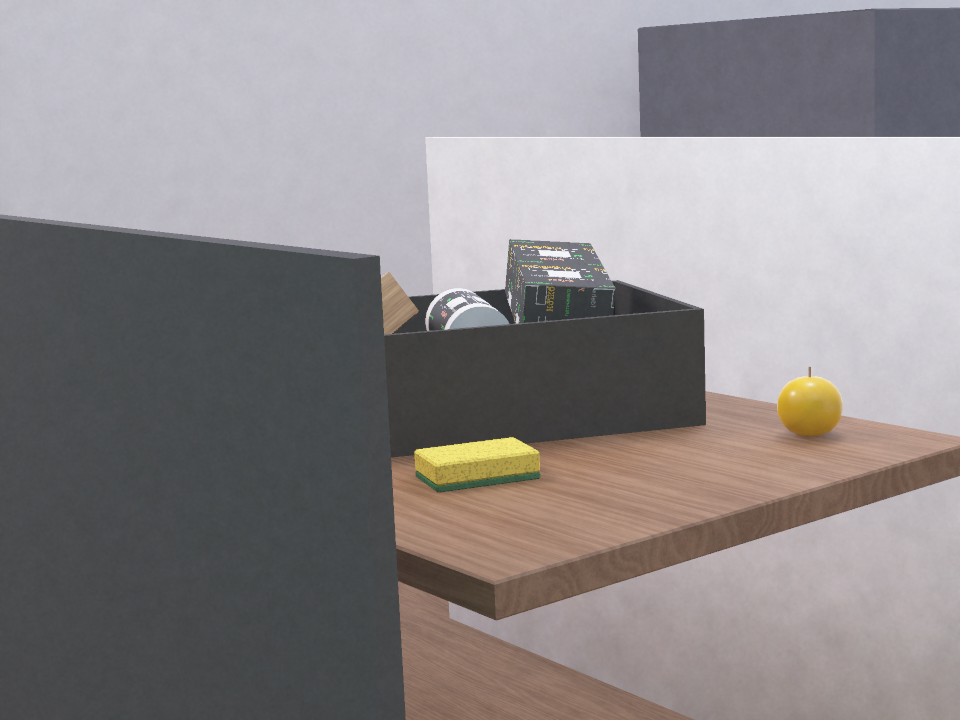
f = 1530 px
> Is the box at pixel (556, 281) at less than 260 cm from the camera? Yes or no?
yes
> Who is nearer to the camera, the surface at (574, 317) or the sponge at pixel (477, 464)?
sponge at pixel (477, 464)
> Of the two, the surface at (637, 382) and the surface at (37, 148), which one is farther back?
surface at (37, 148)
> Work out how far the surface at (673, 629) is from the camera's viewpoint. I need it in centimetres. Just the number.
234
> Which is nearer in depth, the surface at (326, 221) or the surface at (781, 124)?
surface at (781, 124)
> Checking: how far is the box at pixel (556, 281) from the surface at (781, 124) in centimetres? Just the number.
249
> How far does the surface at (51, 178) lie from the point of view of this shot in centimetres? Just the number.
482
